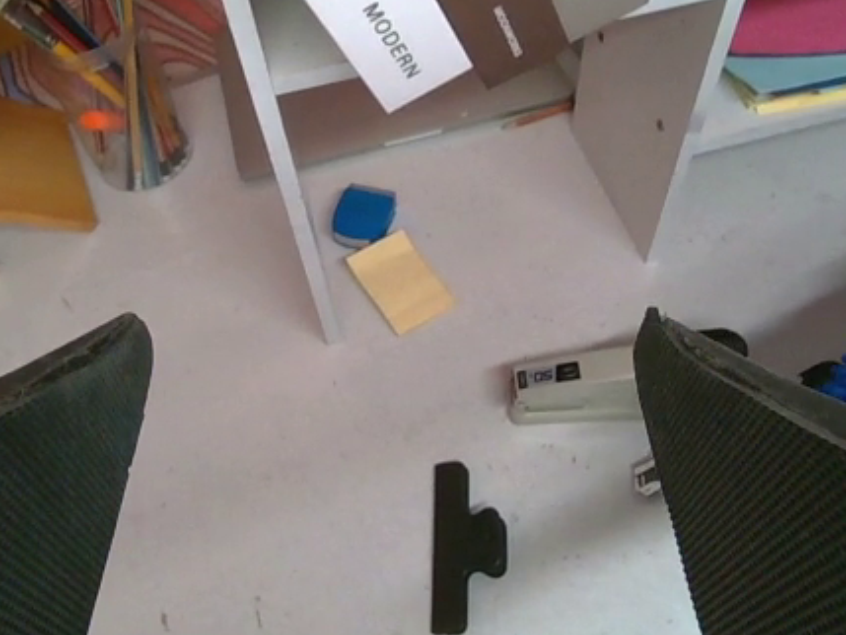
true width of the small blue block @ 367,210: 4.4 cm
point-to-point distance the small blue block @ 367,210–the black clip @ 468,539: 25.9 cm
